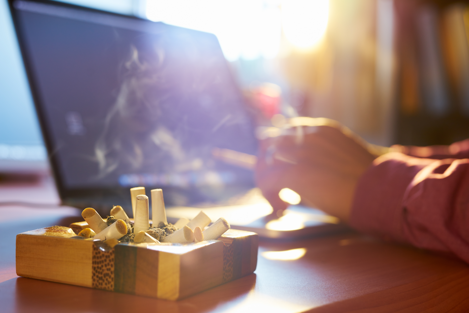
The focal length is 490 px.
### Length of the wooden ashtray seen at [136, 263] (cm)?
around 13.5 cm

